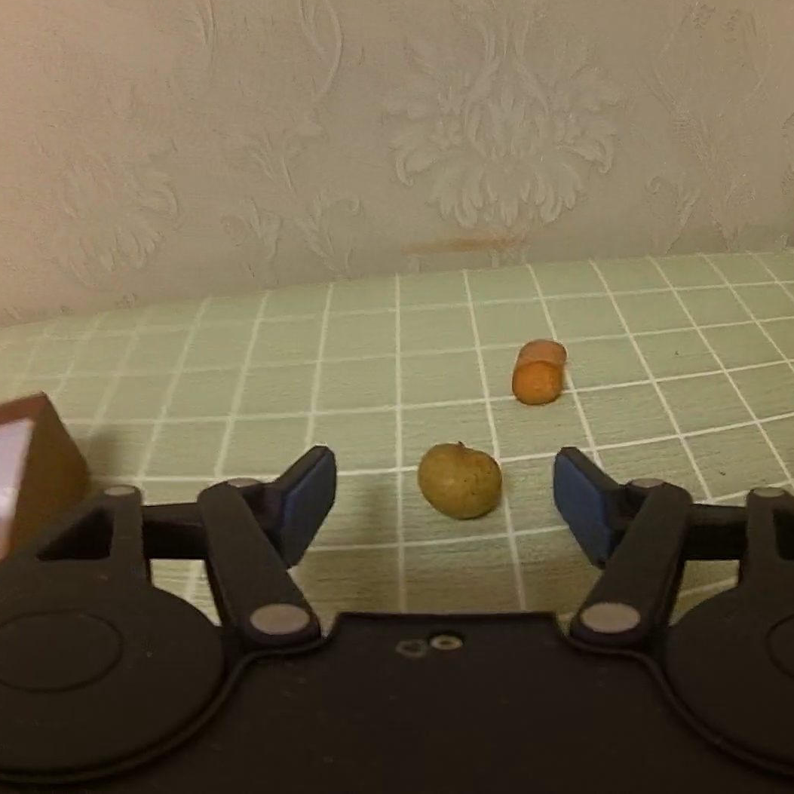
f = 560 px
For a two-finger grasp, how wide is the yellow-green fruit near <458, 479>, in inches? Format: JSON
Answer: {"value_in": 1.1}
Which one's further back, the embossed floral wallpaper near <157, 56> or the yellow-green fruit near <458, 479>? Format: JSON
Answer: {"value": "embossed floral wallpaper"}
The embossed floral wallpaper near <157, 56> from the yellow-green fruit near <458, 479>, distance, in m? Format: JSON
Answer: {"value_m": 0.269}
